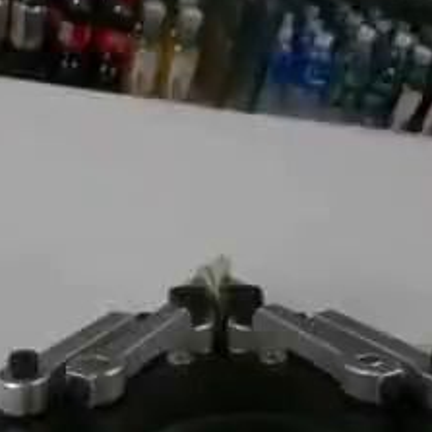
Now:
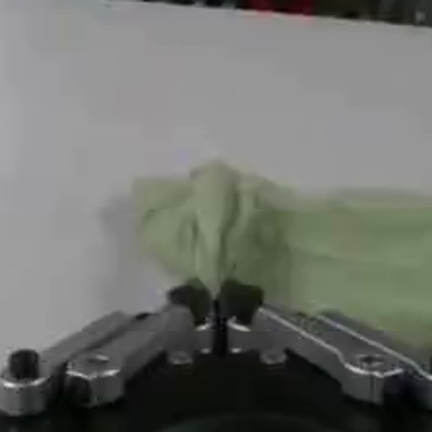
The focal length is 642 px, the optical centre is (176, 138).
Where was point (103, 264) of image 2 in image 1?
out of view
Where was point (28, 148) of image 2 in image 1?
out of view
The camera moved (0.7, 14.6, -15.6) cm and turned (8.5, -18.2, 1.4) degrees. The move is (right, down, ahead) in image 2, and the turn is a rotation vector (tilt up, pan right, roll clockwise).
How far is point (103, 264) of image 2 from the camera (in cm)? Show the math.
Match in image 1: out of view, so can't triangulate
Estimated depth ≈ 25.6 cm
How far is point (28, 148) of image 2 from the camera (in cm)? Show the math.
Match in image 1: out of view, so can't triangulate
Estimated depth ≈ 33.9 cm
